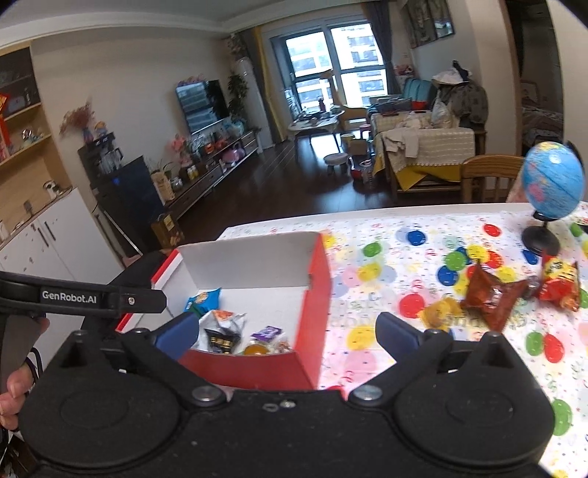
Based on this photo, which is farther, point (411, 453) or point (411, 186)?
point (411, 186)

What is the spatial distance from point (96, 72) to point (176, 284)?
275.5cm

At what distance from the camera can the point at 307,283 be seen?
47.0 cm

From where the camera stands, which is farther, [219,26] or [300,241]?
[219,26]

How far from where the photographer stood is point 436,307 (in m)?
0.323

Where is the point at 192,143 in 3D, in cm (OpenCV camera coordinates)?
(-124.4, -137.2, 318.0)

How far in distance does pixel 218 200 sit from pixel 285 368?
305.1 centimetres

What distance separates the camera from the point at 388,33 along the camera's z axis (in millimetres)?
3175

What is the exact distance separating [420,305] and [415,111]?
247.5 centimetres

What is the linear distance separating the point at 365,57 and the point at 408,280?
15.795 ft

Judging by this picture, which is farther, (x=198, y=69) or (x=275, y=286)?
(x=198, y=69)

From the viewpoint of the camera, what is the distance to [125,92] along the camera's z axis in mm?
2132

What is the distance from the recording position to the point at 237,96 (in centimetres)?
396.0

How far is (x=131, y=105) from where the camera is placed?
2.237 meters

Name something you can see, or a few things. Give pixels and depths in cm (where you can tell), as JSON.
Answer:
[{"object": "tablecloth", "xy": [404, 250], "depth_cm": 48.4}, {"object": "brown pack", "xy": [491, 294], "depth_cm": 28.8}, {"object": "blue globe", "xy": [553, 180]}]

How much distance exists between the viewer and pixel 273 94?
14.109ft

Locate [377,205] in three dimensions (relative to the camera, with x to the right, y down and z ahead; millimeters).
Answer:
(714, -363, 2105)

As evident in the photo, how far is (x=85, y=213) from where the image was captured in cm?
157.1
